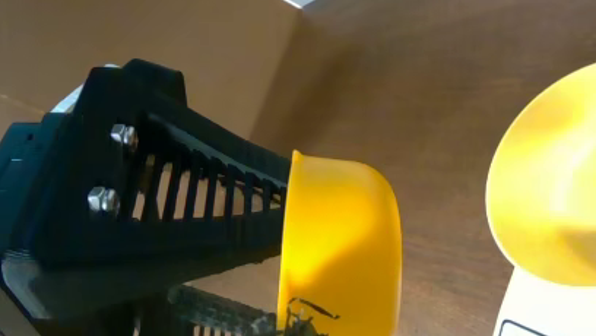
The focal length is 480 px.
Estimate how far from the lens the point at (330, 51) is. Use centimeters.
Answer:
78.3 cm or so.
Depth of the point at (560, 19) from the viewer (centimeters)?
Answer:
Around 39.6 cm.
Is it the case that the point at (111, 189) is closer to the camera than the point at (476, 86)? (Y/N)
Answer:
Y
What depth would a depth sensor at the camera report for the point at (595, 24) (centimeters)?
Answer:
Its depth is about 36.6 cm.
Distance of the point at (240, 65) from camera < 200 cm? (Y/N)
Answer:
Y
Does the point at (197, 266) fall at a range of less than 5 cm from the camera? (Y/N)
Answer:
N
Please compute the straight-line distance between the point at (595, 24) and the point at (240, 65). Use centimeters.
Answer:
Roughly 70.3 cm in a straight line.
